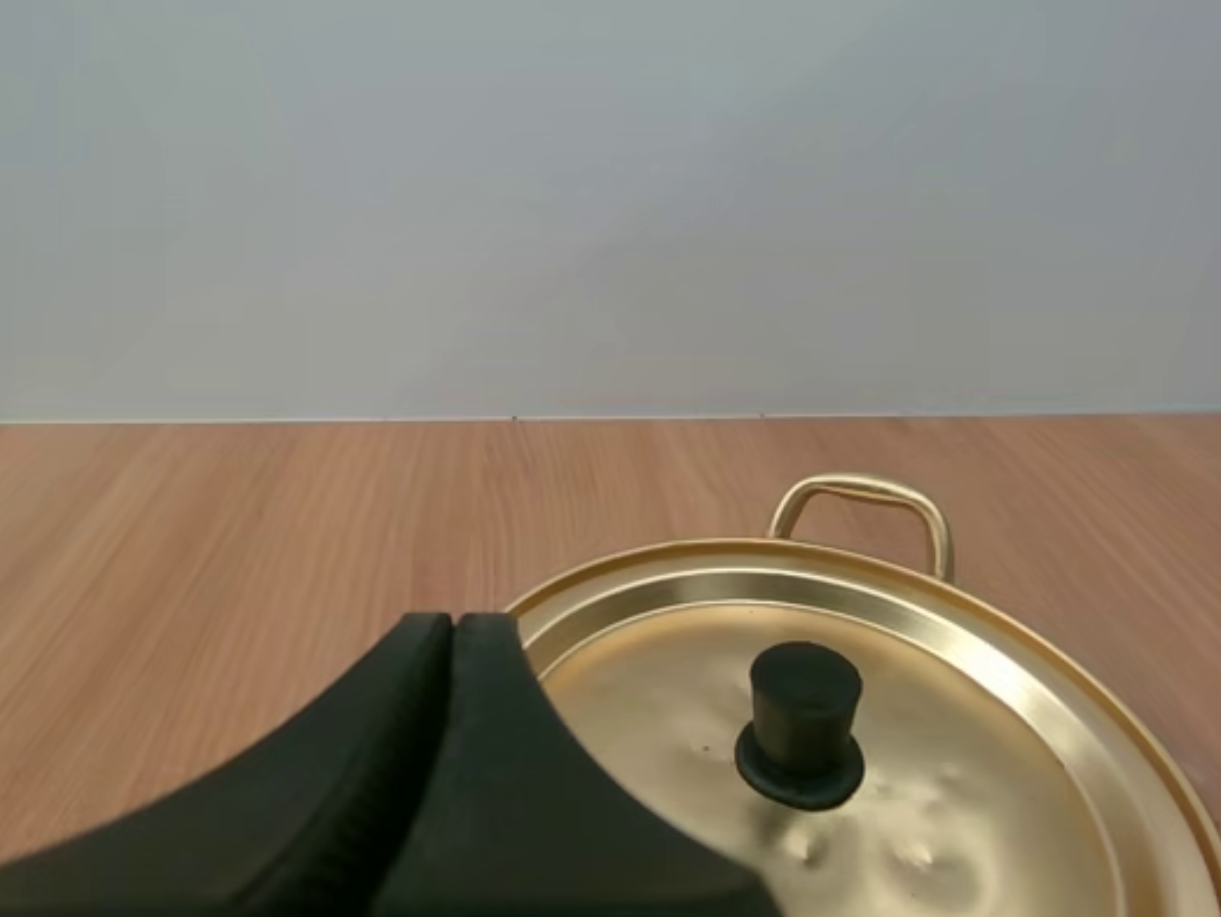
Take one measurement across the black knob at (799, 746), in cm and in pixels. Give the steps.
Actual size ≈ 3.4 cm
Edges: (799, 642), (799, 808)
Size in pixels = 808 − 642 = 166 px
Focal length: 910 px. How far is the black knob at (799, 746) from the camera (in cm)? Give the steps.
Distance from the camera = focal length × actual size ÷ size in pixels = 910 × 3.4 ÷ 166 = 18.6 cm
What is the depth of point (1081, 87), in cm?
42.9
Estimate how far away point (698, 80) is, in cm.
42.5
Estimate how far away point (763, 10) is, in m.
0.411
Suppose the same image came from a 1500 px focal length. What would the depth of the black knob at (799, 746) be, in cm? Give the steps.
Distance from the camera = focal length × actual size ÷ size in pixels = 1500 × 3.4 ÷ 166 = 30.7 cm
